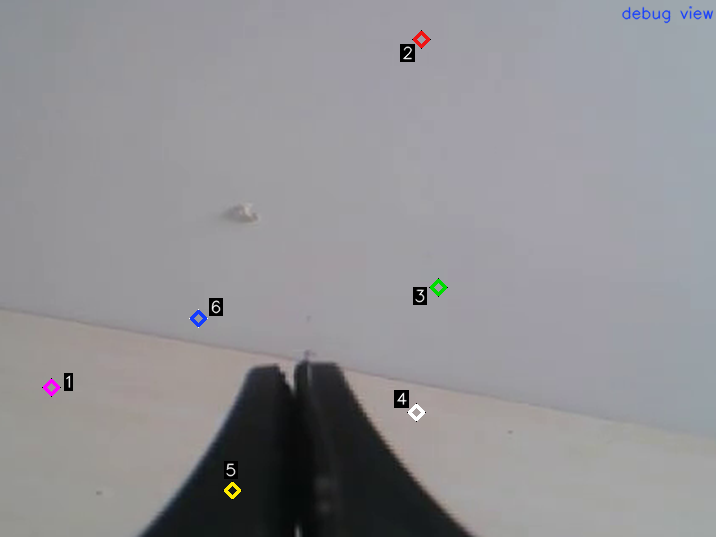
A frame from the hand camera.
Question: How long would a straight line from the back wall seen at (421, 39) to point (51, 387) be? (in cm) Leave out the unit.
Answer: 40.0

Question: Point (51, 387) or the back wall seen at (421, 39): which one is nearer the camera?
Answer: point (51, 387)

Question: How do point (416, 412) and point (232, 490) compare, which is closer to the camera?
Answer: point (232, 490)

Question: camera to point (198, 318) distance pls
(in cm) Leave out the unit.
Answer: 73.5

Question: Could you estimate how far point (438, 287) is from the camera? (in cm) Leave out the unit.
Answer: 78.5

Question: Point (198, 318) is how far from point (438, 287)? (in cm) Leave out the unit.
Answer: 22.3

